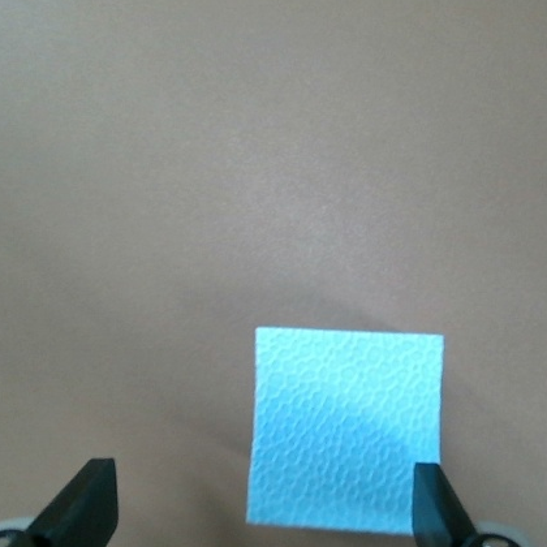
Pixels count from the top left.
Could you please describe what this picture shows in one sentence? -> A light blue, square-shaped item with a dimpled texture lies on a plain greyish-brown surface, with two black gripper fingers visible at the bottom of the view.
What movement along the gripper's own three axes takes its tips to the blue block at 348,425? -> You'd move 2.4 cm right, 2.1 cm up and 1.1 cm back.
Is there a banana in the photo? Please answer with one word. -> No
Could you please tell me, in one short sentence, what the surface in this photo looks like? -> It is a plain, smooth, greyish-brown surface.
